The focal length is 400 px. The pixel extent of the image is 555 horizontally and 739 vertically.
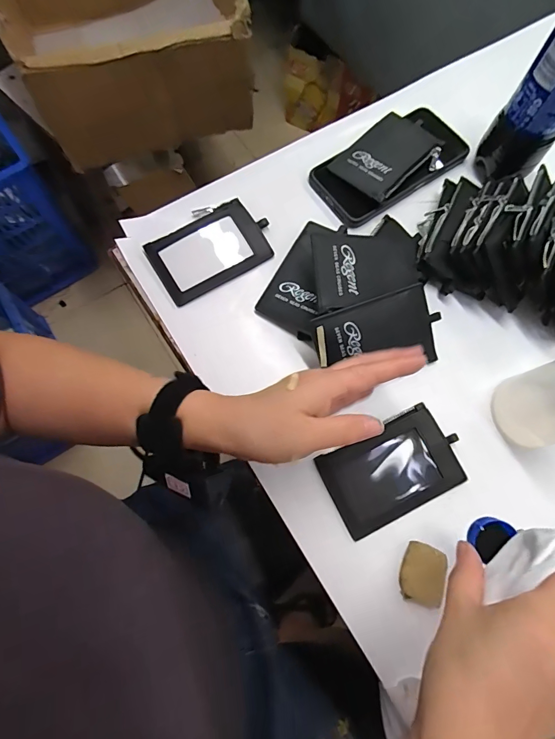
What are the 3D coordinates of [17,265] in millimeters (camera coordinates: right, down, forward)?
(-690, -276, 1063)

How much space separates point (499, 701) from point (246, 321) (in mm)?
310

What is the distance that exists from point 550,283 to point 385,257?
14.0 cm

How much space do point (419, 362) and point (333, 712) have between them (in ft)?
1.437

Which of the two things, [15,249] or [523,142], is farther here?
[15,249]

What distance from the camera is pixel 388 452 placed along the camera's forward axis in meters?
0.340

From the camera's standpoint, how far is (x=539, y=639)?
0.621ft

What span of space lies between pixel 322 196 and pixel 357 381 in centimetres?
25.3

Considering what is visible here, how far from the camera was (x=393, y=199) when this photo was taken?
420mm

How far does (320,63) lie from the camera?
4.149 feet

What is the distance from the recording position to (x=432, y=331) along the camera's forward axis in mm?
367

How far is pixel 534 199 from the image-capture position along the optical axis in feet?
1.193

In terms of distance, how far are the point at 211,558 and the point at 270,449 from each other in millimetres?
265

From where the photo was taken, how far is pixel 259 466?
34.1 centimetres

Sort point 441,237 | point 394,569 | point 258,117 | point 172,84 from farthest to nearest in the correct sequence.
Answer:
point 258,117 > point 172,84 > point 441,237 > point 394,569

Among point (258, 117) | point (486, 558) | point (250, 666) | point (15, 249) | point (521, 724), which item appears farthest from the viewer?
point (258, 117)

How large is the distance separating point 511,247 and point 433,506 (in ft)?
0.759

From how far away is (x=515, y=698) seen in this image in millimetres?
181

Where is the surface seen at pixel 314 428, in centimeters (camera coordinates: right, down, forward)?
(2.3, 3.7, 24.9)

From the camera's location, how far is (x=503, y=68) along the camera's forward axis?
516 millimetres

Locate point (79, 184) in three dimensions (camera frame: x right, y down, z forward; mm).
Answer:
(-509, -475, 1031)

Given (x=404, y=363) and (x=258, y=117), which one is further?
(x=258, y=117)

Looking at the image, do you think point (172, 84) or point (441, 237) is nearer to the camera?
point (441, 237)
